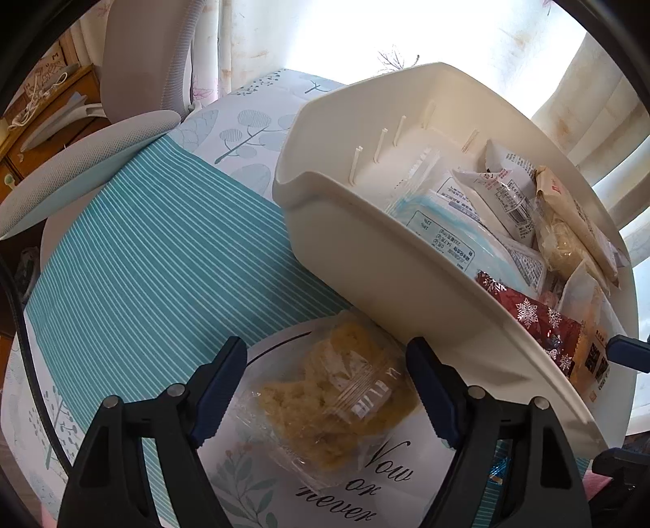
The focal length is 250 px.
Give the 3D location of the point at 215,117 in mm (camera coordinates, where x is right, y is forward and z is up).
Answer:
(-111, 203, 163)

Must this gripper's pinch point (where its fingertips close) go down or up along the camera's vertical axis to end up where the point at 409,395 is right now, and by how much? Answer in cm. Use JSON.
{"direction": "down", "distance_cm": 2.3}

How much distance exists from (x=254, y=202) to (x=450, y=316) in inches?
5.77

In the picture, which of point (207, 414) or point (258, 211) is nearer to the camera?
point (207, 414)

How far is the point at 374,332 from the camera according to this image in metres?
0.126

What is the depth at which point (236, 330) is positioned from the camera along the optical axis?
13.6cm

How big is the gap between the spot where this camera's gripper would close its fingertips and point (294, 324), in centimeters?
2.1

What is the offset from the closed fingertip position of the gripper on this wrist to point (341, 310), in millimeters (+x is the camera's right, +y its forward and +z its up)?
(11, 18, 14)

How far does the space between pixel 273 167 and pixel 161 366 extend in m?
0.166

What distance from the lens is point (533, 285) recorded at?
0.406 ft

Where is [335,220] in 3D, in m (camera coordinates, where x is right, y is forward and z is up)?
(0.004, 0.083, 0.019)

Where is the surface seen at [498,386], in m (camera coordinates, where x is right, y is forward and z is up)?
(0.085, 0.091, -0.054)

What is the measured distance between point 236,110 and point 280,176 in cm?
19.2

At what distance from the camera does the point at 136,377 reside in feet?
0.375

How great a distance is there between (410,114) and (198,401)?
258mm

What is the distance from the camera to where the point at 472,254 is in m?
0.126

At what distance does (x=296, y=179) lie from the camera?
0.254 feet

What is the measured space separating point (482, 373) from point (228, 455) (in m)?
0.141

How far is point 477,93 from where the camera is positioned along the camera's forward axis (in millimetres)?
165

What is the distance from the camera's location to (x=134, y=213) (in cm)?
15.5

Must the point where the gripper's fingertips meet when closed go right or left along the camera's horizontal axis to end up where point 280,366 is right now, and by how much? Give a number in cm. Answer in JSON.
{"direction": "left", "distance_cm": 2.3}

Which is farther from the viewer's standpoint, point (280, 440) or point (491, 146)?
point (491, 146)

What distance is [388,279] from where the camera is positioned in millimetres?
91

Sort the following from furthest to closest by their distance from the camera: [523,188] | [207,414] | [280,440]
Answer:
[523,188]
[280,440]
[207,414]

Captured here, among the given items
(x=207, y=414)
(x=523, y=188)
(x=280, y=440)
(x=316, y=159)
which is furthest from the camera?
(x=523, y=188)

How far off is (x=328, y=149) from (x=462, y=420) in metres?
0.137

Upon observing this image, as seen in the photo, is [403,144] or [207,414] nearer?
[207,414]
